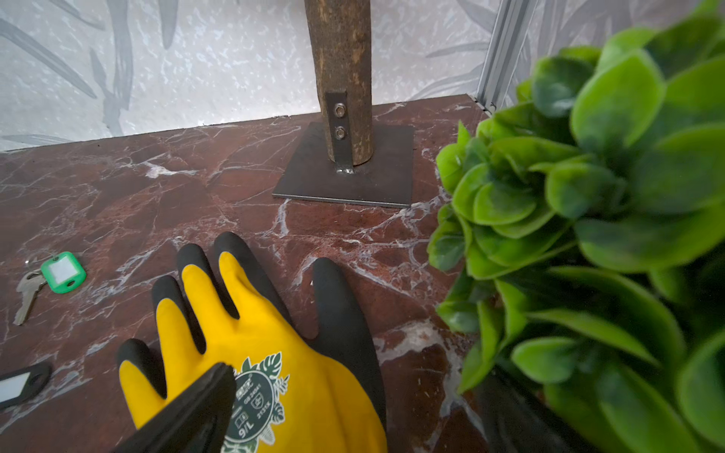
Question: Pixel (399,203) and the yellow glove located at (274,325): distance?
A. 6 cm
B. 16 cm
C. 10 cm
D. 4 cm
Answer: B.

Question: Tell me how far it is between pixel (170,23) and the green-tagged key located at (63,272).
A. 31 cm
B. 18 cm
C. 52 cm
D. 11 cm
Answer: A.

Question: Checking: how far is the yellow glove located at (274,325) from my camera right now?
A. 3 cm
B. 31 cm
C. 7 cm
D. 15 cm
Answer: D.

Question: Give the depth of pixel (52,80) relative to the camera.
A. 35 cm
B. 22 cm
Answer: A.

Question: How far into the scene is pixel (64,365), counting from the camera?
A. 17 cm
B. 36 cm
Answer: A.

